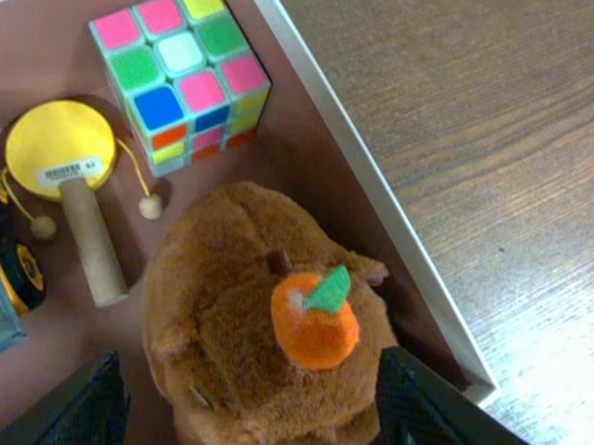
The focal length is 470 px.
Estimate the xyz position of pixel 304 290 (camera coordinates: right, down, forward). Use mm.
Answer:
(2, 16, 112)

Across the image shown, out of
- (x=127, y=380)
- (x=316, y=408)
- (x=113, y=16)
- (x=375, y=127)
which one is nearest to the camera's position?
(x=316, y=408)

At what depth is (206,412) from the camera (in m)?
0.124

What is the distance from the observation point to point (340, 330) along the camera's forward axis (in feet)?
0.364

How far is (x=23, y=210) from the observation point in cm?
20.3

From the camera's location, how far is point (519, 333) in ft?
0.831

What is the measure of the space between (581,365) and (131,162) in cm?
25.3

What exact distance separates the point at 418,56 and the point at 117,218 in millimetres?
194

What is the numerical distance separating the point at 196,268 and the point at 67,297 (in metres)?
0.102

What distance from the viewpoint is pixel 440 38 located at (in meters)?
0.285

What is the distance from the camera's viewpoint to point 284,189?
236 mm

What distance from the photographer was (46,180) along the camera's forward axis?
0.204 meters

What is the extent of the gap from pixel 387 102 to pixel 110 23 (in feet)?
0.503

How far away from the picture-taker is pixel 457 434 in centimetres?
6.4

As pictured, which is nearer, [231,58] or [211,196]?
[211,196]

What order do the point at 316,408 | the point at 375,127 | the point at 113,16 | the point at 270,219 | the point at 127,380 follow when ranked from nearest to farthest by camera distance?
the point at 316,408, the point at 270,219, the point at 113,16, the point at 127,380, the point at 375,127

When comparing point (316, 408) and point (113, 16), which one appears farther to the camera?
point (113, 16)

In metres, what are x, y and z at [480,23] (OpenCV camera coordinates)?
(0.113, -0.123, 0.294)

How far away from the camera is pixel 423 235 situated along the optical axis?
25.4 cm

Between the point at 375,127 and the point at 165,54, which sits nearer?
the point at 165,54

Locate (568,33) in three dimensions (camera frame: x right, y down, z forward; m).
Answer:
(0.172, -0.120, 0.308)

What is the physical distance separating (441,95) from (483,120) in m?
0.028
